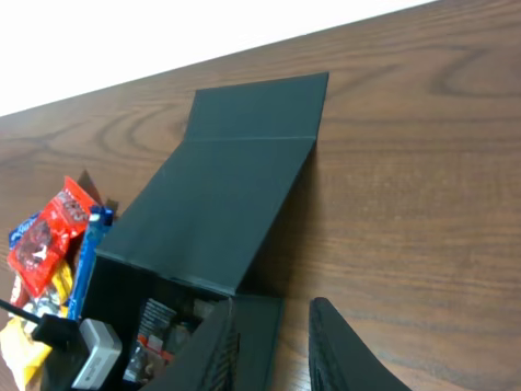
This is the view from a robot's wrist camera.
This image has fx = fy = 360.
Input: Compute the real length of the red snack packet at (36, 255).
[1] 45.4 cm
[2] 78.0 cm
[3] 26.4 cm
[4] 15.4 cm
Output: [4]
Input: How far does the red snack packet at (36, 255) lie from the point of view of this shot?
[1] 51.7 cm
[2] 96.3 cm
Output: [1]
